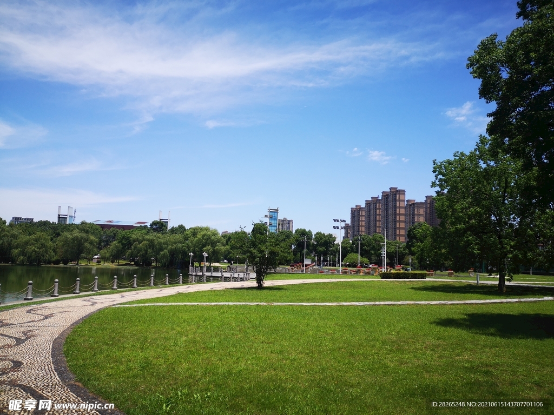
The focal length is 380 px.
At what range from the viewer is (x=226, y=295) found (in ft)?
70.8

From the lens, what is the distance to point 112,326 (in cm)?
1122

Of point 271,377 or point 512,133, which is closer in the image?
point 271,377

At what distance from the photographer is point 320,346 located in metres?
9.16

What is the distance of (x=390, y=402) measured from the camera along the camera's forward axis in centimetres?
583

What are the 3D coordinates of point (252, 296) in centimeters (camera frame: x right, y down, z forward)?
(-137, 498, 2114)

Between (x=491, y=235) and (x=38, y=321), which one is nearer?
(x=38, y=321)

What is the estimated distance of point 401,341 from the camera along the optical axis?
9.85m

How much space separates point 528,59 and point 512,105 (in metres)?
1.49

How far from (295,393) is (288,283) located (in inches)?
1145

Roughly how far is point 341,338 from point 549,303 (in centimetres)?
1553

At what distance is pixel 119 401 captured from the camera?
567cm

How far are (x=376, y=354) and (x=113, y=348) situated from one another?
5.89 metres

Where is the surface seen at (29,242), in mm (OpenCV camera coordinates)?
(-43771, 6171, 67250)

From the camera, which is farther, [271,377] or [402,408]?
[271,377]

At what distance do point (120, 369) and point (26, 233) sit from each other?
85.0 meters

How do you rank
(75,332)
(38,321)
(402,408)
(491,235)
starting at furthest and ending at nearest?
1. (491,235)
2. (38,321)
3. (75,332)
4. (402,408)

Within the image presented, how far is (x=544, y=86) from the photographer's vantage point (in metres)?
12.6

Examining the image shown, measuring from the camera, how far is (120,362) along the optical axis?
7512 millimetres

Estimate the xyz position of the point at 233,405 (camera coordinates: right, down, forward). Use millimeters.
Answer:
(-641, 2945, 5664)

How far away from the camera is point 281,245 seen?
93.4 feet

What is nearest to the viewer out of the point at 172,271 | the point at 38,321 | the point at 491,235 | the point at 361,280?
the point at 38,321

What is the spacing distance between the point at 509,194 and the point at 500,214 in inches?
64.4
